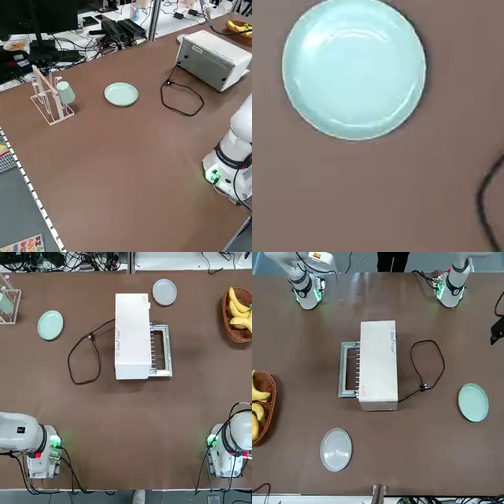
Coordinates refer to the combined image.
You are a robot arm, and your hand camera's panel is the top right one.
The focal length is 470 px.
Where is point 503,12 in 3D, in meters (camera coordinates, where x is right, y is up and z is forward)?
(0.163, 0.148, 0.590)

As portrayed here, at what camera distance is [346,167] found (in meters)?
0.658

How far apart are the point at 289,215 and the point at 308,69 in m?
0.207

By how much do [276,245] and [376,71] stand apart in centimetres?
28.6

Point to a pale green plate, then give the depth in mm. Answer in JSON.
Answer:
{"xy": [355, 69], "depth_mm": 626}

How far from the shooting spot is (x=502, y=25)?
593mm

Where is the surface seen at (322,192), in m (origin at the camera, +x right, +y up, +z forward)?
(-0.074, -0.091, 0.670)

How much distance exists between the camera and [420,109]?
0.629 metres

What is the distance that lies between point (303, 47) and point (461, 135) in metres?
0.237

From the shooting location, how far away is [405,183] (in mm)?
650

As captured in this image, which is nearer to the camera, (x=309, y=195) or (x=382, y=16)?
(x=382, y=16)

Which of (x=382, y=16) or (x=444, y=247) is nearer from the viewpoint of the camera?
(x=382, y=16)

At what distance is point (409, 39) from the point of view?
60.2 centimetres

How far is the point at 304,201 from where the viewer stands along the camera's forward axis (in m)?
0.676

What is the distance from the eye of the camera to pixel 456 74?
613 mm

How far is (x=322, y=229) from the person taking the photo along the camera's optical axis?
26.76 inches

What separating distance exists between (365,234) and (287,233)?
0.110 m
